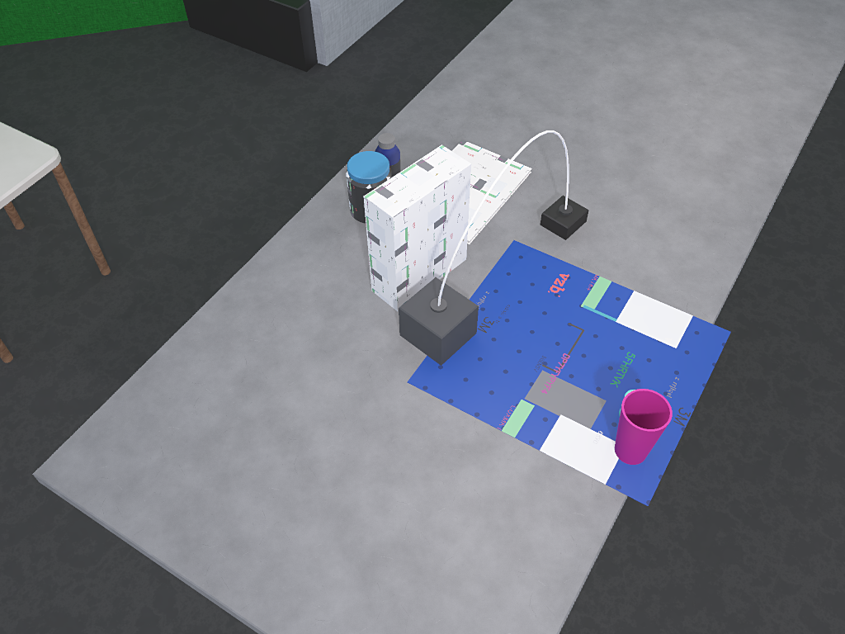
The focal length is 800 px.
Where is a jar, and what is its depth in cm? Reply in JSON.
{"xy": [365, 179], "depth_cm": 137.2}
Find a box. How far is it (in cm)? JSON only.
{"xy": [417, 224], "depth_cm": 122.2}
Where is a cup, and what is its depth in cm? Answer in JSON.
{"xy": [644, 416], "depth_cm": 113.6}
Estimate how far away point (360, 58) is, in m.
3.15
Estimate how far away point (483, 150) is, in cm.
156.9
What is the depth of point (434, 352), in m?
1.25
